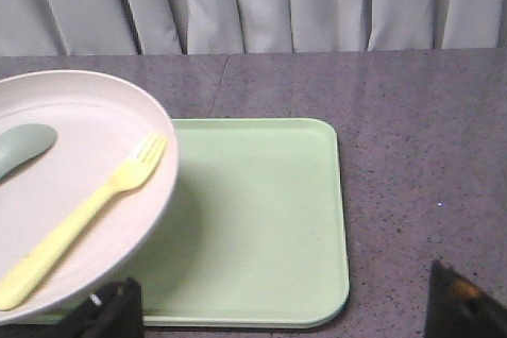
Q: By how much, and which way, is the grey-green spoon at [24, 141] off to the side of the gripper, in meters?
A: Maybe 0.207 m left.
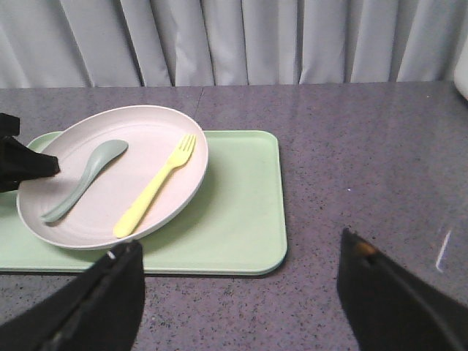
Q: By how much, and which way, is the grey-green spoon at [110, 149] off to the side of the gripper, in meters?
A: Maybe 0.179 m left.
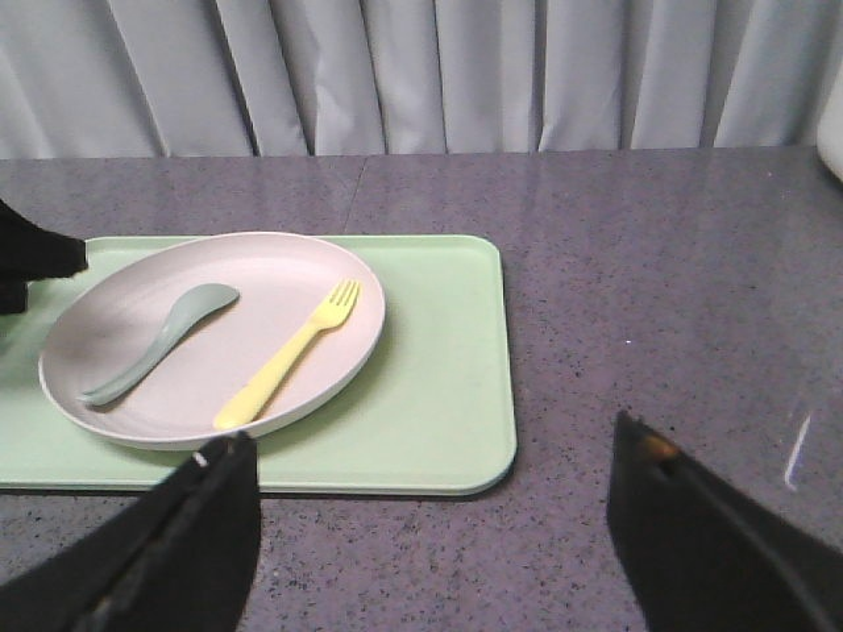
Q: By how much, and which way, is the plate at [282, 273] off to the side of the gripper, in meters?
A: Maybe 0.113 m left.
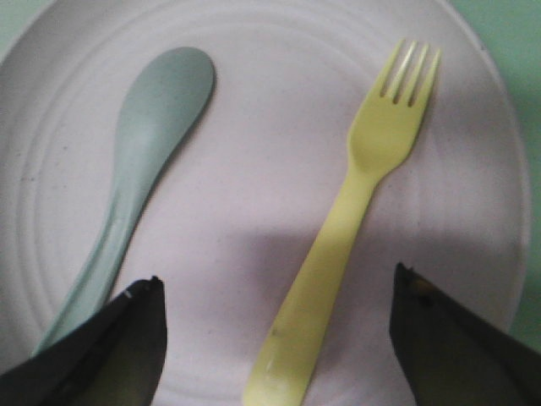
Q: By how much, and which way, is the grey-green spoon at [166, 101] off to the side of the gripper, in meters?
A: Maybe 0.046 m left.
